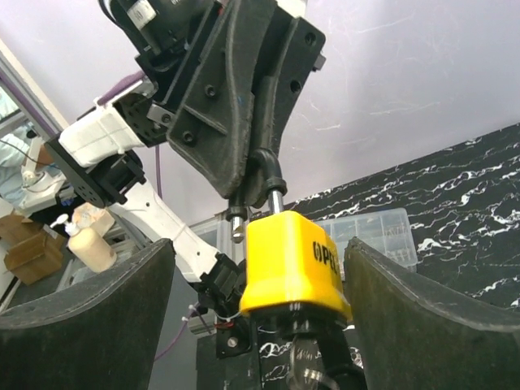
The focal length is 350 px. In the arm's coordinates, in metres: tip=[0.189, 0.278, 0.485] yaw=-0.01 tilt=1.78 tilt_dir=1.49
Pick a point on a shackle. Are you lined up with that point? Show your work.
Shackle: pixel (269, 174)
Spot straight below the gripper: below the image
Offset right in the image ≈ 0.017 m
Offset up in the image ≈ 0.021 m
Image right, in the arm's axes = (cos(yaw), sin(yaw)) = (cos(-0.01), sin(-0.01)) = (1.000, -0.010)
Image up, in the arm's axes = (-sin(yaw), cos(yaw)) = (0.010, 1.000)
Move = offset right × image right + offset up × image up = 0.017 × (1.000, -0.010) + 0.021 × (0.010, 1.000) = (0.017, 0.021) m
Goal = tip + move = (0.189, 0.278) + (0.017, 0.021) = (0.206, 0.299) m
Length of the move = √(0.017² + 0.021²) = 0.027 m
Lined up (within 0.02 m)? 0.027 ≥ 0.02, so no
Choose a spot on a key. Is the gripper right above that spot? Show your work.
Key: pixel (307, 370)
Spot straight below the gripper: below the image
Offset right in the image ≈ 0.019 m
Offset up in the image ≈ -0.055 m (as if seen from straight overhead; perspective puts the point's pixel above the landing spot)
Image right, in the arm's axes = (cos(yaw), sin(yaw)) = (cos(-0.01), sin(-0.01)) = (1.000, -0.010)
Image up, in the arm's axes = (-sin(yaw), cos(yaw)) = (0.010, 1.000)
Move = offset right × image right + offset up × image up = 0.019 × (1.000, -0.010) + (-0.055) × (0.010, 1.000) = (0.018, -0.055) m
Goal = tip + move = (0.189, 0.278) + (0.018, -0.055) = (0.207, 0.223) m
Length of the move = √(0.018² + (-0.055)²) = 0.058 m
Lined up (within 0.02 m)? 0.058 ≥ 0.02, so no
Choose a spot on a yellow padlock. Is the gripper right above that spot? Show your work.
Yellow padlock: pixel (292, 263)
Spot straight below the gripper: below the image
Offset right in the image ≈ 0.022 m
Offset up in the image ≈ -0.031 m (as if seen from straight overhead; perspective puts the point's pixel above the landing spot)
Image right, in the arm's axes = (cos(yaw), sin(yaw)) = (cos(-0.01), sin(-0.01)) = (1.000, -0.010)
Image up, in the arm's axes = (-sin(yaw), cos(yaw)) = (0.010, 1.000)
Move = offset right × image right + offset up × image up = 0.022 × (1.000, -0.010) + (-0.031) × (0.010, 1.000) = (0.022, -0.031) m
Goal = tip + move = (0.189, 0.278) + (0.022, -0.031) = (0.211, 0.247) m
Length of the move = √(0.022² + (-0.031)²) = 0.038 m
Lined up (within 0.02 m)? 0.038 ≥ 0.02, so no
